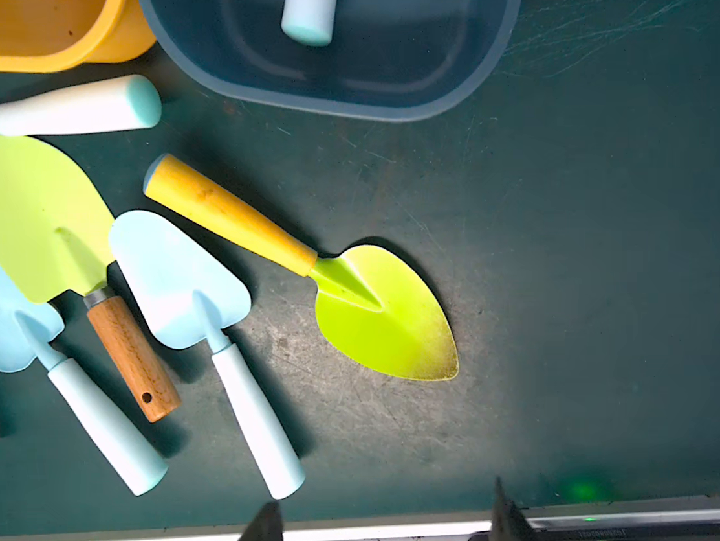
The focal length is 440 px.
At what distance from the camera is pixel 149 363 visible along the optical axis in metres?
0.291

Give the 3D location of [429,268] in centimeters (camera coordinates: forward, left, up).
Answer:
(28.0, -4.6, 0.1)

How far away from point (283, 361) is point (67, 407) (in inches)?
6.63

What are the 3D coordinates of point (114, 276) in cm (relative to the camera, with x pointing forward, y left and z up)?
(30.1, 16.5, -0.5)

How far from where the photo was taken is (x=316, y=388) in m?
0.310

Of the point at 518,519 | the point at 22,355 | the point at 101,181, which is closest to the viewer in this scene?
the point at 518,519

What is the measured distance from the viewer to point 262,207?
281 mm

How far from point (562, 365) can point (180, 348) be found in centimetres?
26.1

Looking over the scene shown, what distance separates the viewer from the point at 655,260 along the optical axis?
266 millimetres

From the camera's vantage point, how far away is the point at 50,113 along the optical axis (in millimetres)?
253

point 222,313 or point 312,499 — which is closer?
point 222,313

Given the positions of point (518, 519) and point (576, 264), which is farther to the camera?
point (576, 264)

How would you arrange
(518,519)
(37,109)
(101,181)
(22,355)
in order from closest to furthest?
(518,519), (37,109), (101,181), (22,355)

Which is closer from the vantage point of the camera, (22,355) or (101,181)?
(101,181)

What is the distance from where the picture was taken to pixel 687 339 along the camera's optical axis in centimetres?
27.7

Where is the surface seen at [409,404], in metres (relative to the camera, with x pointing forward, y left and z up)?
(0.306, -0.036, -0.089)

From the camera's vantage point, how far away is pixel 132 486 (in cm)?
30.5

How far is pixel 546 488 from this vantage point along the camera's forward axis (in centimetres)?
31.4

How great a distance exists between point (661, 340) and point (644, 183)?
0.324 feet

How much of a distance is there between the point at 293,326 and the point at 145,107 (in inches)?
5.80

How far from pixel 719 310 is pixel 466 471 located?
19.6 centimetres

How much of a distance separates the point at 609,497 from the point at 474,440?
111 millimetres

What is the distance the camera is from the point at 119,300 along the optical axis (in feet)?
0.966
